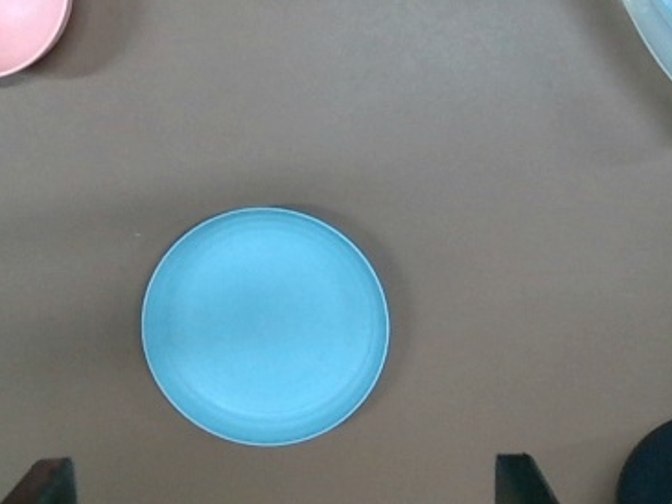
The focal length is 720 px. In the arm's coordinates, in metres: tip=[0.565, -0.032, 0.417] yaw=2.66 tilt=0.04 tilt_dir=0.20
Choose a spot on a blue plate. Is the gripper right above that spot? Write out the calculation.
Blue plate: at (266, 326)
Where the gripper would land: (333, 208)
Offset right in the image ≈ -0.057 m
Offset up in the image ≈ -0.099 m
Image right, in the arm's axes = (cos(yaw), sin(yaw)) = (cos(2.66), sin(2.66)) = (-0.886, 0.463)
Image up, in the arm's axes = (-sin(yaw), cos(yaw)) = (-0.463, -0.886)
Move = offset right × image right + offset up × image up = -0.057 × (-0.886, 0.463) + (-0.099) × (-0.463, -0.886) = (0.096, 0.061) m
Target = tip + move = (0.565, -0.032) + (0.096, 0.061) = (0.661, 0.029) m
Distance to move = √(0.096² + 0.061²) = 0.114 m
Lined up (within 0.02 m)? 0.114 ≥ 0.02, so no
